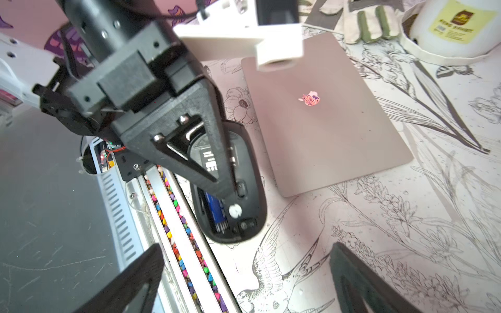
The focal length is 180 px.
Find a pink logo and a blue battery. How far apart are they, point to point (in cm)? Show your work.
Pink logo: pixel (312, 99), depth ≈ 35.0 cm
Blue battery: pixel (214, 203), depth ≈ 14.8 cm
Difference in the image plane ≈ 21.0 cm
Depth difference = 35.0 - 14.8 = 20.2 cm
Distance = sqrt(difference in the image plane^2 + depth difference^2) = sqrt(21.0^2 + 20.2^2) = 29.1 cm
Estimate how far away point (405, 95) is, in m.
0.325
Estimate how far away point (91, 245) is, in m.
0.303
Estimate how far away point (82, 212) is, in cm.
33.0
